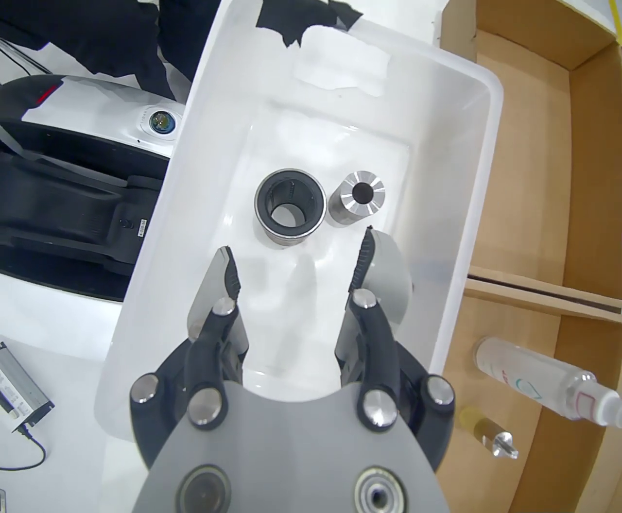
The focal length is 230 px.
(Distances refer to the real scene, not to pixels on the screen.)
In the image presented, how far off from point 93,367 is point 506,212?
0.798 meters

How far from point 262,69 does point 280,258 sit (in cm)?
17.1

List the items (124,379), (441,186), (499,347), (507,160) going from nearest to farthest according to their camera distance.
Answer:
(124,379) → (441,186) → (499,347) → (507,160)

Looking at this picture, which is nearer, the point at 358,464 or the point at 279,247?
the point at 358,464

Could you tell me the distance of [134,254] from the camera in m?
0.514

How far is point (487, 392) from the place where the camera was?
239 mm

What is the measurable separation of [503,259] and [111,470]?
1.535 ft

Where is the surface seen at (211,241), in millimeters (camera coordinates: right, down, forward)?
(-90, -5, 222)

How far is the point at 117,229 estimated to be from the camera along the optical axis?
1.669 ft

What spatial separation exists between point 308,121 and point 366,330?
22.6 cm

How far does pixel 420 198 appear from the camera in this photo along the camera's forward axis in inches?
8.41

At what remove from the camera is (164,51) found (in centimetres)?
60.5

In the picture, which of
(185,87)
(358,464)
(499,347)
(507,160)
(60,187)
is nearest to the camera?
(358,464)

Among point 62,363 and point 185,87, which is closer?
point 62,363

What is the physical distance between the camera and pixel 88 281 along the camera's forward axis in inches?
18.61

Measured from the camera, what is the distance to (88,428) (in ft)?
1.642

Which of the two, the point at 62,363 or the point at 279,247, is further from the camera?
the point at 62,363

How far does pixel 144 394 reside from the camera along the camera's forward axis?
64 millimetres

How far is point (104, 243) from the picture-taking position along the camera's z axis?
1.663 ft

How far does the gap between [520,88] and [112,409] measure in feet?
1.614

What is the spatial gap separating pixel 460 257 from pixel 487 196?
159 millimetres

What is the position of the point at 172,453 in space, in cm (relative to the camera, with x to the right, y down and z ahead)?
(-2.9, 4.6, 4.8)

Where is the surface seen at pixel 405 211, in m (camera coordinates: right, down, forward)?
(0.102, -0.036, 0.234)
